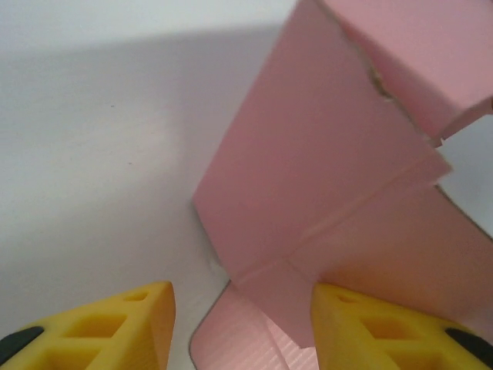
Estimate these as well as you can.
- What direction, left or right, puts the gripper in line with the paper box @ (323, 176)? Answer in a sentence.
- To grasp the paper box @ (323, 176), the jaws have to slide right.
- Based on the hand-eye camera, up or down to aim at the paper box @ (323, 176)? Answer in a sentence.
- To aim directly at the paper box @ (323, 176), the end effector must shift, in its own camera frame, up.
